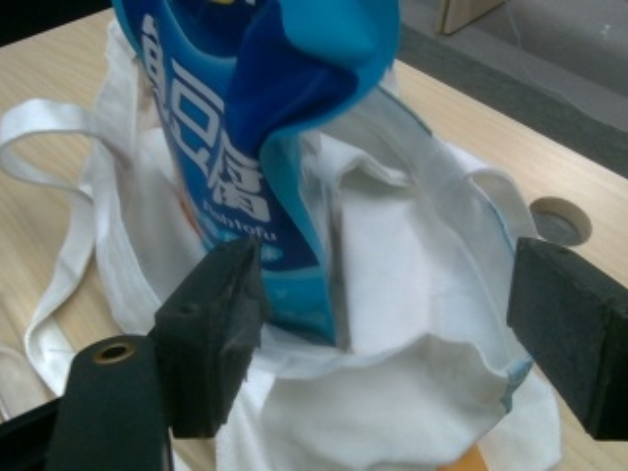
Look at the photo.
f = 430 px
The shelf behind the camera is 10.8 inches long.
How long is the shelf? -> The shelf is 10.8 inches long.
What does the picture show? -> A blue food package sits in an open white cloth bag on a light wooden table, with dark gripper fingers on either side.
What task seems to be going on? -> Packing or unpacking a bag
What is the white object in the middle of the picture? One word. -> Bag
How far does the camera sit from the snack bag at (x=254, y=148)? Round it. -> Around 15 cm
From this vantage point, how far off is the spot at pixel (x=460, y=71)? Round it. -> Around 145 cm
